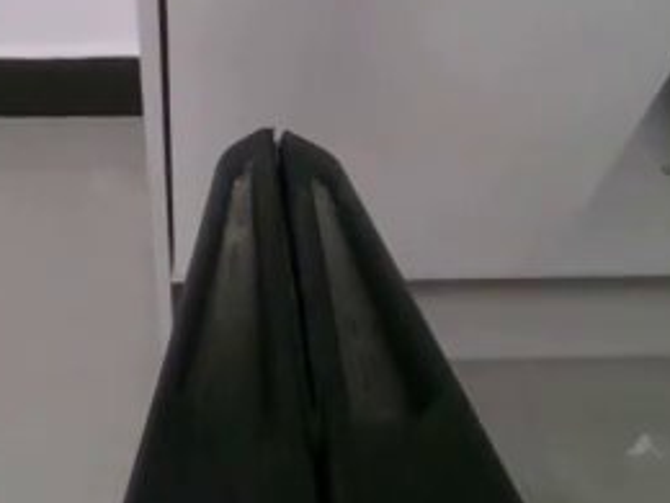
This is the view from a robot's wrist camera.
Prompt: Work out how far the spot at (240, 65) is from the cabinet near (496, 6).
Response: 103 millimetres

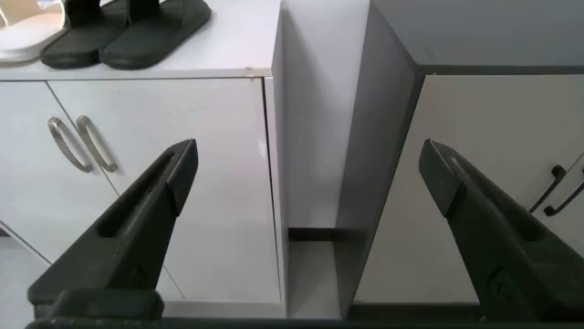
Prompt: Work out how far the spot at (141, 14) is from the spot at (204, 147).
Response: 201 millimetres

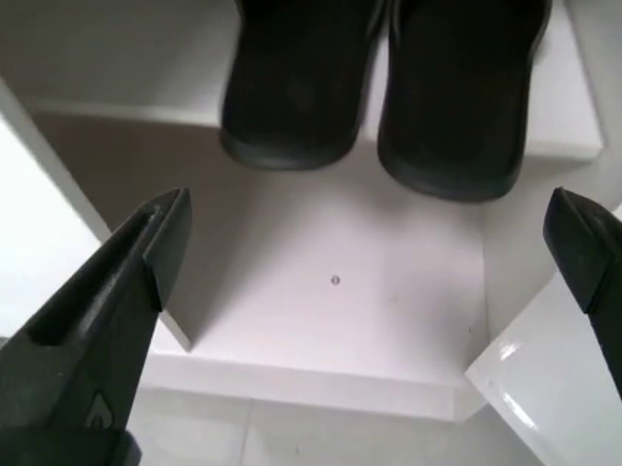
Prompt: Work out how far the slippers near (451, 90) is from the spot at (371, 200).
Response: 222 millimetres

